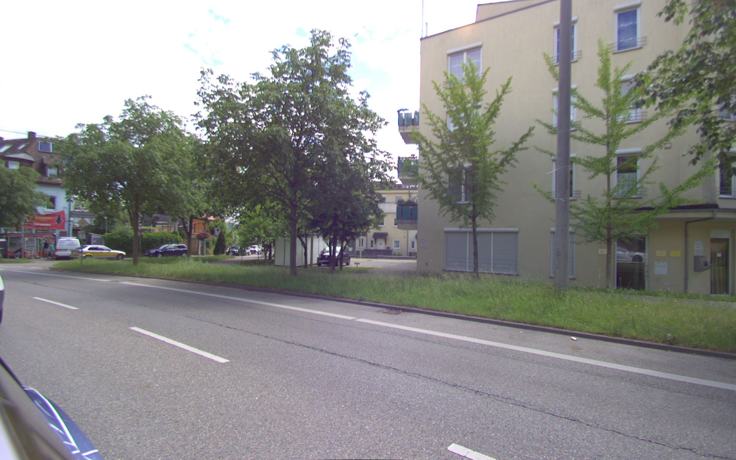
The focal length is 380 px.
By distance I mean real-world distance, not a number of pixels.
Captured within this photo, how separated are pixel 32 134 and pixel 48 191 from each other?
7.96 meters

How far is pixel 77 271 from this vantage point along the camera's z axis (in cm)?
2041

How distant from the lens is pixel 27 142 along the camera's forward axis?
4236cm

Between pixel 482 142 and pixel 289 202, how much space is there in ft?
23.6

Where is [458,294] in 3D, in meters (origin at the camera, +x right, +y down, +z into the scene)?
(2.40, 1.61, 9.55)

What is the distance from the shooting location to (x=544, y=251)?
16.6 meters

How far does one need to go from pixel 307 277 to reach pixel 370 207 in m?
3.55

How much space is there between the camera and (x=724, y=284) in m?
14.5

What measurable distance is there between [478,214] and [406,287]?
573 cm

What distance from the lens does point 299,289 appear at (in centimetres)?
1167

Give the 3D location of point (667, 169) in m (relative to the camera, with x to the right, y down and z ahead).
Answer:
(11.48, -2.16, 14.40)

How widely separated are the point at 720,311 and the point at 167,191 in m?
20.6

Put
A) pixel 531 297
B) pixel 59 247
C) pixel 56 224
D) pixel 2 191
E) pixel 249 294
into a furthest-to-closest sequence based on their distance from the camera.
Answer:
pixel 56 224
pixel 59 247
pixel 2 191
pixel 249 294
pixel 531 297

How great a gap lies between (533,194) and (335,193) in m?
9.00

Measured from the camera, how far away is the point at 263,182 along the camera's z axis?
1749cm

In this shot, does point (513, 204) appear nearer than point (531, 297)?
No

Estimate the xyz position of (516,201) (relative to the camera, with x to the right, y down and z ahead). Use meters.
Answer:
(7.00, -1.18, 17.31)

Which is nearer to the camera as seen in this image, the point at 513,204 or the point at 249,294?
the point at 249,294

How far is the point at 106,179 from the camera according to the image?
18009 mm

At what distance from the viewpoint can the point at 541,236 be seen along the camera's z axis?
1670 centimetres

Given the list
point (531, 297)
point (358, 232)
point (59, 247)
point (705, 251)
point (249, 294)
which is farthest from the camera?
point (59, 247)

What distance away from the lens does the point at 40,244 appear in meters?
36.5
